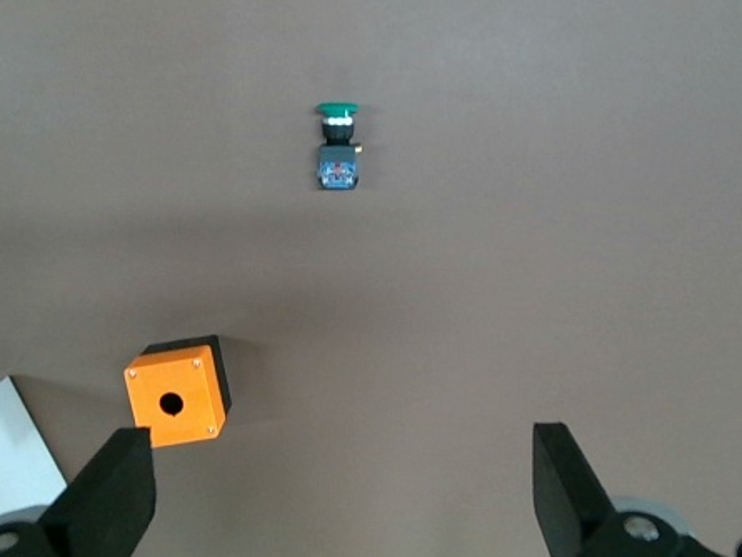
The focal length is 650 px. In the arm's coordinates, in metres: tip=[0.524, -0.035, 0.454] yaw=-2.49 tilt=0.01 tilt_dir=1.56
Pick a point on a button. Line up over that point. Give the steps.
Button: pixel (335, 147)
Going straight down, the gripper lands at: (371, 205)
Error right in the picture: about -0.031 m
Error up in the picture: about 0.057 m
Picture right, in the arm's axes = (cos(yaw), sin(yaw)) = (cos(-2.49), sin(-2.49)) = (-0.795, -0.606)
Picture up, in the arm's axes = (-sin(yaw), cos(yaw)) = (0.606, -0.795)
Move = error right * picture right + error up * picture up = -0.031 * (-0.795, -0.606) + 0.057 * (0.606, -0.795) = (0.059, -0.027) m
Goal = tip + move = (0.524, -0.035) + (0.059, -0.027) = (0.583, -0.062) m
Length of the move = sqrt(0.059^2 + (-0.027)^2) = 0.065 m
Already lined up (within 0.02 m)? 0.065 >= 0.02, so no
